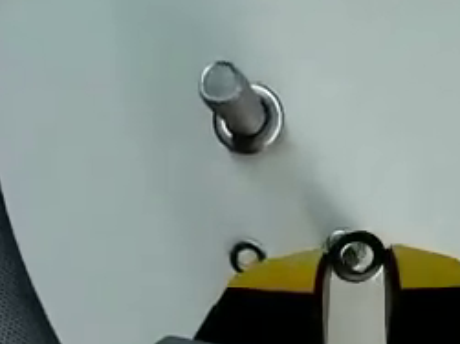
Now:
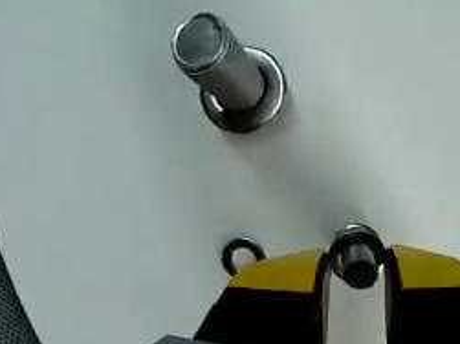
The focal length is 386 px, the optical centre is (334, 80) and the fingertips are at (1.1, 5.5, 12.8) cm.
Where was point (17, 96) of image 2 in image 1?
[32, 115]
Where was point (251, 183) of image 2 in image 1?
[254, 197]
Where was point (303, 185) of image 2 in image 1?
[301, 198]
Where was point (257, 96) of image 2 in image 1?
[260, 123]
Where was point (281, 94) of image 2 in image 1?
[280, 121]
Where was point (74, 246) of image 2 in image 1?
[90, 251]
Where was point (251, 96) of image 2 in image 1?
[255, 123]
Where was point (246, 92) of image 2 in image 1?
[251, 120]
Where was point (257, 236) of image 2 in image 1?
[260, 239]
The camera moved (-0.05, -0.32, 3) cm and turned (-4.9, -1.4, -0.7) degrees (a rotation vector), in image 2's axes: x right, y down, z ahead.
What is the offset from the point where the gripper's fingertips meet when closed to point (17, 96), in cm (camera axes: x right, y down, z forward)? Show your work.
Same point in image 1: (32, 115)
Lens distortion: too large to triangulate
Depth by eye ~ 18.2 cm
Right of the camera ~ -20.1 cm
Down from the camera ~ 1.0 cm
From the fingertips = (right, down, depth) - fingertips = (-20.1, 1.0, 18.2) - (1.1, 5.5, 12.8) = (-21.2, -4.5, 5.4) cm
If I closed now, would that point be between the fingertips? no
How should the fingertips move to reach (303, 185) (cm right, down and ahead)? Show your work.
Same point in image 1: (301, 198)
Lens distortion: small
With the camera's turn undone = (301, 198) rotated by (4.9, 1.4, 0.7) degrees = (310, 162)
Parallax in y = 162 - 185 = -23 px
Pixels from centre = 162 - 80 = 82 px
Depth = (focal length * move down - pixels from centre * move ahead) / parallax = (386 * (-0.32) - 82 * 3) / (-23) = (-123.52 - 246) / (-23) = -369.52 / (-23) = 16.1 cm
Right of the camera ~ -1.4 cm
Down from the camera ~ 4.5 cm
From the fingertips = (right, down, depth) - fingertips = (-1.4, 4.5, 16.1) - (1.1, 5.5, 12.8) = (-2.5, -1.0, 3.3) cm
If I closed now, would that point be between the fingertips? no
